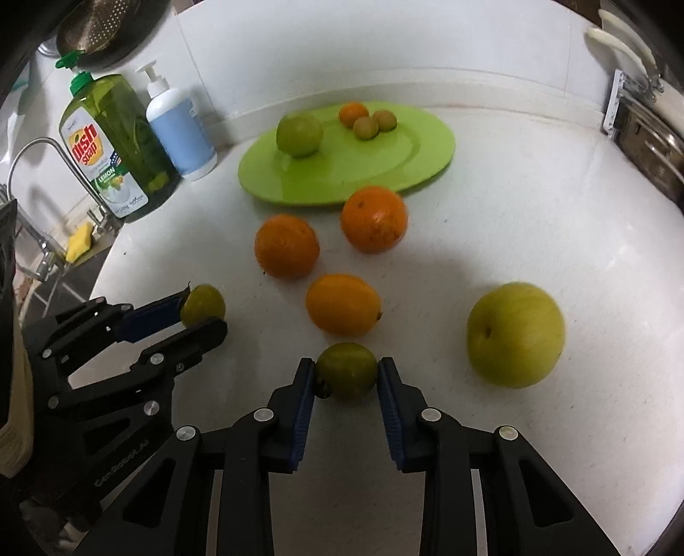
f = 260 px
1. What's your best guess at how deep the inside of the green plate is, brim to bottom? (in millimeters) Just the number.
15
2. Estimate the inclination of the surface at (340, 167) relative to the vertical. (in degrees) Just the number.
90
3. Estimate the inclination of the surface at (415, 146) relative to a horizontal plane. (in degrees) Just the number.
21
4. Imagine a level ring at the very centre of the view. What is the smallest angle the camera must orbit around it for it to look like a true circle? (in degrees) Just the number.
36
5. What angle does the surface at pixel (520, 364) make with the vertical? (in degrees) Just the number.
36
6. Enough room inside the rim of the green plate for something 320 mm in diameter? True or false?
False
